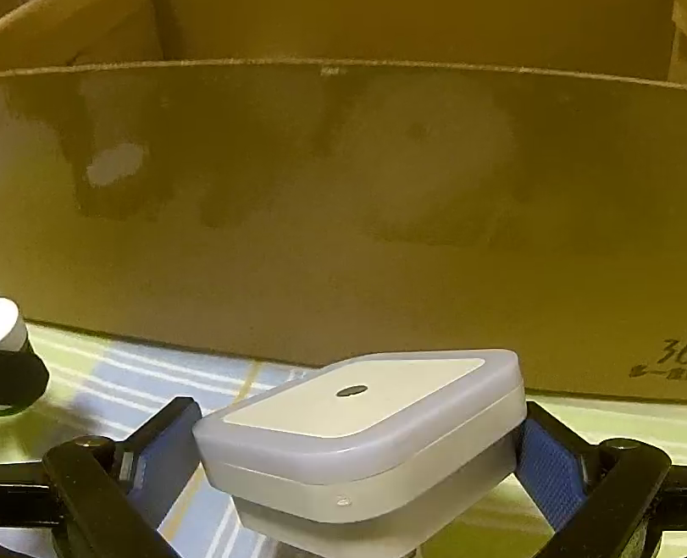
estimated depth of the spot at pixel (x=81, y=531) (cm):
7
estimated depth of the spot at pixel (x=647, y=129) (cm):
15
estimated depth of the spot at pixel (x=422, y=266) (cm):
20
estimated depth of the spot at pixel (x=179, y=223) (cm):
21
estimated depth of the spot at pixel (x=682, y=135) (cm):
15
estimated depth of the spot at pixel (x=145, y=461) (cm):
10
the spot at pixel (x=647, y=129) to the spot at pixel (x=422, y=266) straight line (cm):
8
distance camera to the spot at pixel (x=378, y=384) (cm):
12
